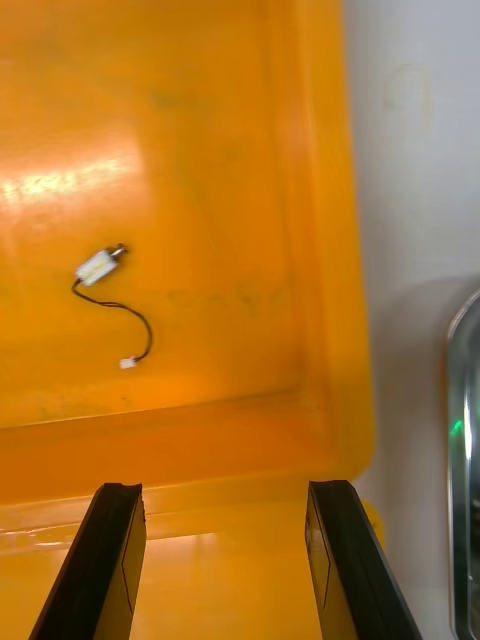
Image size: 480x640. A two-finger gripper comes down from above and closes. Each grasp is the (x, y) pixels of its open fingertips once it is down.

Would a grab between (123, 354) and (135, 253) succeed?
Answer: No

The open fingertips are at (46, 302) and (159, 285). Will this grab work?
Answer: No

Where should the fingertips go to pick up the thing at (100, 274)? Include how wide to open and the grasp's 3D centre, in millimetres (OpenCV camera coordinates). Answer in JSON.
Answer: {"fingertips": [[85, 237], [123, 288]], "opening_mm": 33, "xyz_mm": [-69, -26, 214]}

